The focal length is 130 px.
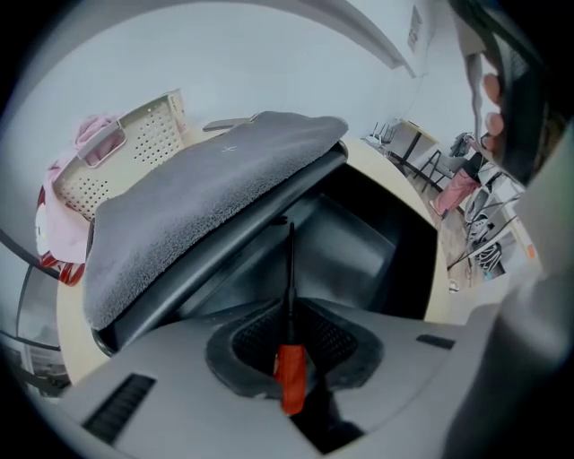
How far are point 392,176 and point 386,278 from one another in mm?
231

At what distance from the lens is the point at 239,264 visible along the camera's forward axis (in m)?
0.119

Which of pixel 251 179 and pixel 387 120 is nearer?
pixel 251 179

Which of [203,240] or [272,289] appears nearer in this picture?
[203,240]

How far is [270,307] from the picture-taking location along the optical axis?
86mm

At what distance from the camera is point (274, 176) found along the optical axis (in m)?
0.080

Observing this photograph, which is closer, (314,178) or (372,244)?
(314,178)

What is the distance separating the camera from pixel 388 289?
11.4cm

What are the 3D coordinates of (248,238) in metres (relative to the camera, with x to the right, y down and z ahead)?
(-0.022, 0.005, 0.074)

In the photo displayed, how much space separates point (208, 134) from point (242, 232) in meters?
0.467

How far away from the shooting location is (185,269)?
0.055m

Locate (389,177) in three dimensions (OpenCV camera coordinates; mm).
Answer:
(205, -105, 228)

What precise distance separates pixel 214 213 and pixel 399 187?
0.301 m

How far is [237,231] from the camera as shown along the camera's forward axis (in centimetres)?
6.9

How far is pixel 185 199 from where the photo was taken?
2.49 inches

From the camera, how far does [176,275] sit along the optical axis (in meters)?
0.052

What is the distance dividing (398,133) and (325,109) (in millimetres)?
1600
